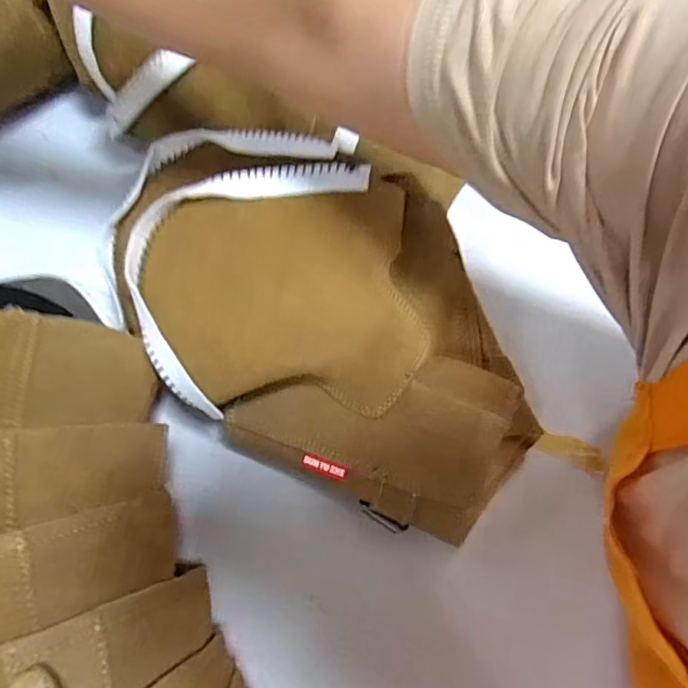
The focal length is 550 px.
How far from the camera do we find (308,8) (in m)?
0.243

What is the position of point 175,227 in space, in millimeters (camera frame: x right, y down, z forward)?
(-110, -76, 349)

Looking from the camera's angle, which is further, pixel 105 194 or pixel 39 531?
pixel 105 194

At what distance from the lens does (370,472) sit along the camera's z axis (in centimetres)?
31.8

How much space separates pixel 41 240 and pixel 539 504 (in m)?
0.470

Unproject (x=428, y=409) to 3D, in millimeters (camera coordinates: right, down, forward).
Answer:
(48, 37, 320)

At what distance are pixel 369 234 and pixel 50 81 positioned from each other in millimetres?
418

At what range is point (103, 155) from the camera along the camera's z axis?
20.89 inches

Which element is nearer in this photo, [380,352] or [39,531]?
[39,531]

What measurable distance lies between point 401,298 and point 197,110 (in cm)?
24.2

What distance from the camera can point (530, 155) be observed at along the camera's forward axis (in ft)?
0.707

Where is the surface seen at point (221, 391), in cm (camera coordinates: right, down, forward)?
(-7.3, 2.7, 32.0)

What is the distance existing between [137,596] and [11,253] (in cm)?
37.7

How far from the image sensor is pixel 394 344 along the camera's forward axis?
1.058 feet

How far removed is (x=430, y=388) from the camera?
0.322 m

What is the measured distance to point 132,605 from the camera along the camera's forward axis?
0.790 feet

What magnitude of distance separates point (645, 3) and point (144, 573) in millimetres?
299

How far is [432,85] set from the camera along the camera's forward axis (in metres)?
0.219

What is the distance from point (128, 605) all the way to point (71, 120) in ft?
1.631

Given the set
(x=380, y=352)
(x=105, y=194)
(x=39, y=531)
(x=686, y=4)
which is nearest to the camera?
(x=686, y=4)

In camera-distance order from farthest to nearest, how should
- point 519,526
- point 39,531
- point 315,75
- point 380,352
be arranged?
point 519,526 → point 380,352 → point 315,75 → point 39,531

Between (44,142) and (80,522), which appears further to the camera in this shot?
(44,142)

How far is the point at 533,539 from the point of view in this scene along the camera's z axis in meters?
0.352
